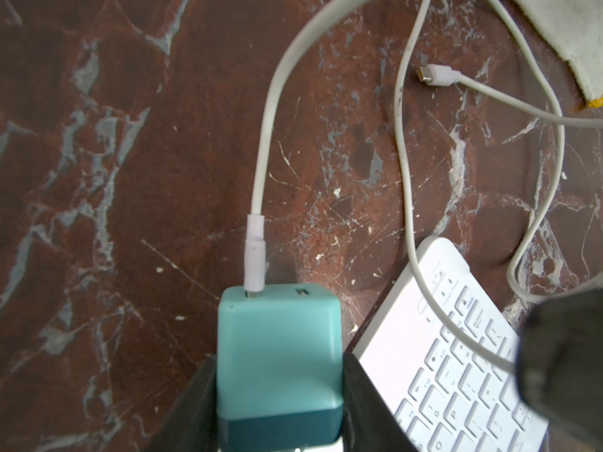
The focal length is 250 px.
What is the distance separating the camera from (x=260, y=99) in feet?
0.352

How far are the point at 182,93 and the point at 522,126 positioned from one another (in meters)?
0.217

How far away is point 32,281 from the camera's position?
0.074 metres

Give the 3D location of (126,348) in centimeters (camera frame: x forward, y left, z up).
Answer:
(8.4, 6.2, -4.0)

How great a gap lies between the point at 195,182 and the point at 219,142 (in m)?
0.018

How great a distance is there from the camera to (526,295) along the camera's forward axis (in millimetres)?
182

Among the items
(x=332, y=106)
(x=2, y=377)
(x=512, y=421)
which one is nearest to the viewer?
(x=2, y=377)

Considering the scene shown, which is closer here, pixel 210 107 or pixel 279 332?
pixel 279 332

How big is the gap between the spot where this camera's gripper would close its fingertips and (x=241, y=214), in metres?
0.057

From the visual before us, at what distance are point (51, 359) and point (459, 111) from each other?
0.220 metres

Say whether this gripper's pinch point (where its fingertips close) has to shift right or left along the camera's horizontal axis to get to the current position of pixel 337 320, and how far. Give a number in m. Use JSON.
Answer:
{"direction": "right", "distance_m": 0.019}

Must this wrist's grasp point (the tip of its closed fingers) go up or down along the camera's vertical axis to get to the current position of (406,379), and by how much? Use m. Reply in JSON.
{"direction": "down", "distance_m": 0.022}

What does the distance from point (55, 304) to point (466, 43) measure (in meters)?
0.239

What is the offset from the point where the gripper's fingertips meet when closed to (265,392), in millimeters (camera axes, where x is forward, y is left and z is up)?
(-20, 3, 3)

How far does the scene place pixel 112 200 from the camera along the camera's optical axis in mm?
83

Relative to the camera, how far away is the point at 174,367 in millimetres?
91

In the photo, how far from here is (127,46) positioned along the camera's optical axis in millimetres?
86

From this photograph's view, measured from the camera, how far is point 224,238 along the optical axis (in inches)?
3.92

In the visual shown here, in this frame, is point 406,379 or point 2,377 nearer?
point 2,377

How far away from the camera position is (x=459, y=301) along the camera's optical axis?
0.148 meters

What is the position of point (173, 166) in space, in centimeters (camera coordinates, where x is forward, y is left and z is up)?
(9.2, 4.9, 2.1)

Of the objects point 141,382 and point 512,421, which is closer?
point 141,382

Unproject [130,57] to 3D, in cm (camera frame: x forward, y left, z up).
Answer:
(8.7, 6.2, 5.7)

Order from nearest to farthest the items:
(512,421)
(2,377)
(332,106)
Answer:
(2,377)
(332,106)
(512,421)

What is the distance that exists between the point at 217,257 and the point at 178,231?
17 mm

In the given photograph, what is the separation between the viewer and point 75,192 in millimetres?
79

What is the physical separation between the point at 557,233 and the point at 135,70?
0.278 metres
